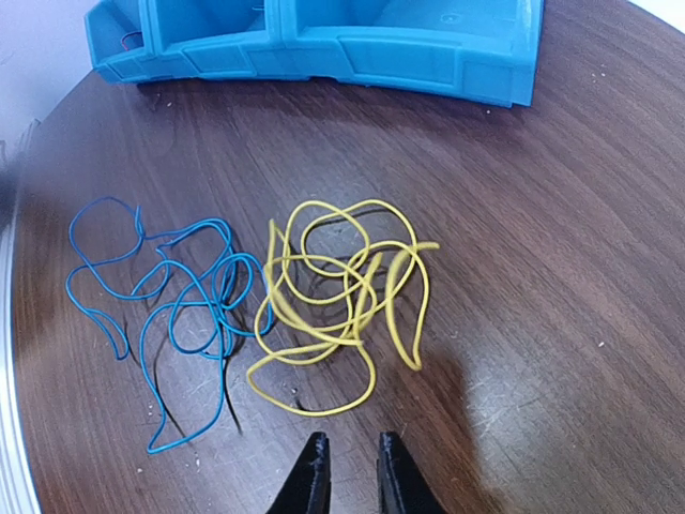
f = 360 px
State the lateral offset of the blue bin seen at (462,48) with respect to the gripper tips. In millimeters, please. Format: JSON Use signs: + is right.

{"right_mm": 56}

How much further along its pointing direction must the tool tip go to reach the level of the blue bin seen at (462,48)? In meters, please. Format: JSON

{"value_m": 0.123}

